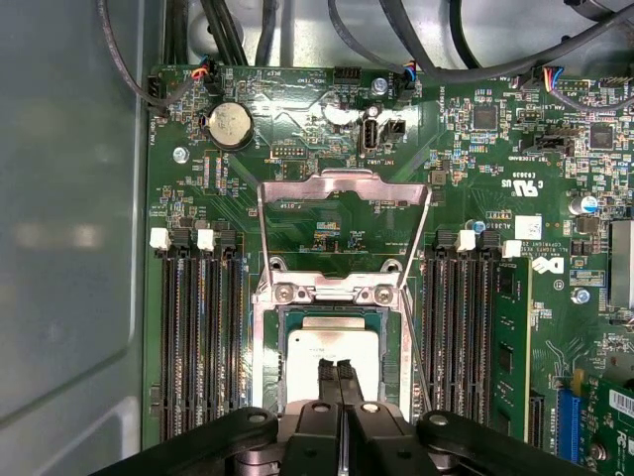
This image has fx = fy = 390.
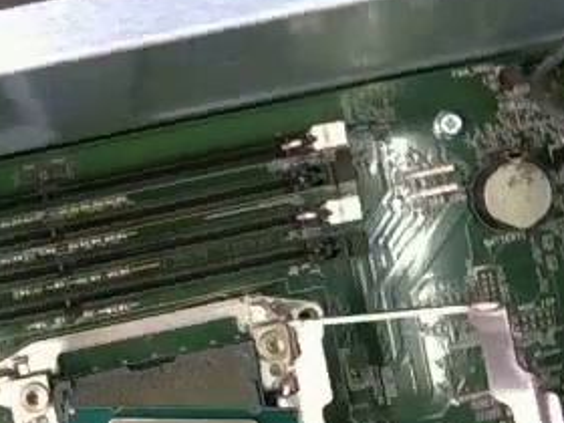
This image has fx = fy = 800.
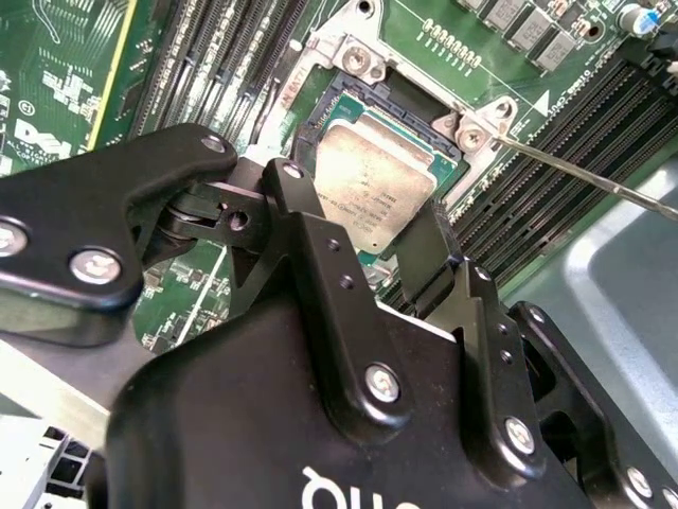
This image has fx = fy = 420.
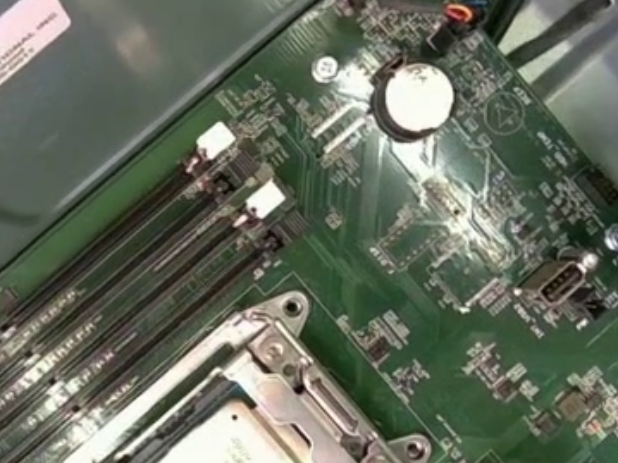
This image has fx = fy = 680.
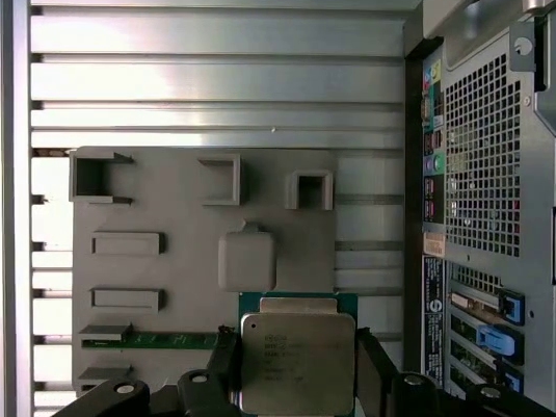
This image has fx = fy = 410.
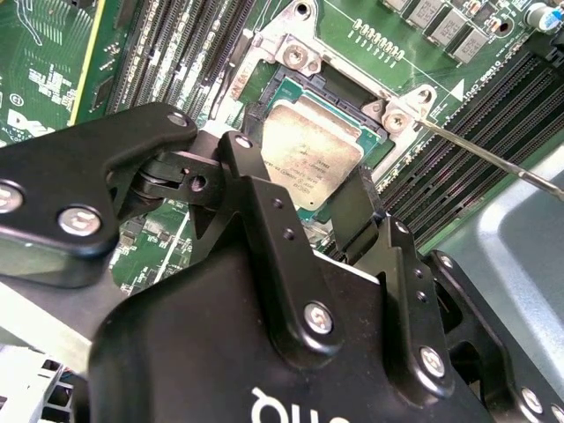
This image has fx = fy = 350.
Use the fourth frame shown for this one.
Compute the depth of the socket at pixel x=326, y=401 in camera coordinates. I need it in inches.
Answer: The camera is 7.7 inches from the socket at pixel x=326, y=401.
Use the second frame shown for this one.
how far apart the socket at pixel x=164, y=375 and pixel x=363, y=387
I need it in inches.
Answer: That's roughly 2.3 inches.
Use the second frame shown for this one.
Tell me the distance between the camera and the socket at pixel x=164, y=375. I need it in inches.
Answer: I'd estimate 8.9 inches.
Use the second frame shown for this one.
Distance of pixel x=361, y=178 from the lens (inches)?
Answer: About 9.5 inches.
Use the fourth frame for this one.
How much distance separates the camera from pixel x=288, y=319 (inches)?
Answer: I'd say 7.9 inches.
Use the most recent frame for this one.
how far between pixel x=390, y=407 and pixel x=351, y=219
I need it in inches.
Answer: Roughly 3.3 inches in a straight line.
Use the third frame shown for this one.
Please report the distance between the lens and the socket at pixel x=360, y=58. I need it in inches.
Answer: Approximately 5.0 inches.
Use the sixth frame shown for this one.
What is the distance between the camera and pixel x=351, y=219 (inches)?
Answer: The camera is 5.6 inches from pixel x=351, y=219.
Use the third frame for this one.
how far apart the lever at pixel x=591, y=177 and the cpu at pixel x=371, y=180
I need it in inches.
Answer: They're about 2.7 inches apart.
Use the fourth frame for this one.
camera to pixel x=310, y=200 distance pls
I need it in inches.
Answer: It's roughly 8.1 inches from the lens.
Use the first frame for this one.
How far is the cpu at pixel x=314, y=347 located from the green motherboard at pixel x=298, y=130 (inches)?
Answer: Best guess: 4.1 inches.
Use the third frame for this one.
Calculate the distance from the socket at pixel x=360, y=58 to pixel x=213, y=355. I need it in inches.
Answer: Just about 4.0 inches.
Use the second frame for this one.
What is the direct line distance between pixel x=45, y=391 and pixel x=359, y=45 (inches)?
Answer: I get 4.9 inches.
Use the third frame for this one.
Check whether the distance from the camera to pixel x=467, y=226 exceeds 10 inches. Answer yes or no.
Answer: no
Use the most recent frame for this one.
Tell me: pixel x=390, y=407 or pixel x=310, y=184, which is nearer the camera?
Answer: I'd say pixel x=390, y=407.
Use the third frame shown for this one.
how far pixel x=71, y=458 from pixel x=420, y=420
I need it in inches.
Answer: roughly 8.9 inches
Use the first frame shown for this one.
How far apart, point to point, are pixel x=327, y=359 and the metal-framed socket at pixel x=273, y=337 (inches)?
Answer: Straight line: 1.1 inches.
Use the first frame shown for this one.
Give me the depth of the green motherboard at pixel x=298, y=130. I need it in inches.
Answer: I'd say 7.5 inches.
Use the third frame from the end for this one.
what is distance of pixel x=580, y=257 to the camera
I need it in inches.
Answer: Its depth is about 8.0 inches.
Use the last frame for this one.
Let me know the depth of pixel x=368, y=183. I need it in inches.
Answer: The camera is 5.7 inches from pixel x=368, y=183.
